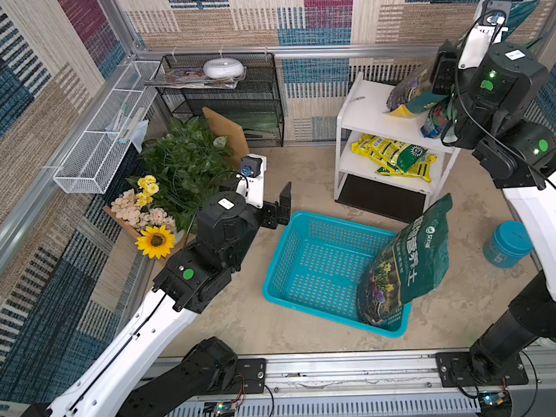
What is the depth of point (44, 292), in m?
0.65
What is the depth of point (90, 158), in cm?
72.9
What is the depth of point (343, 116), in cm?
78.0
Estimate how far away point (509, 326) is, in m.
0.55
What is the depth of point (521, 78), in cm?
35.4
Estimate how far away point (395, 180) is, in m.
0.89
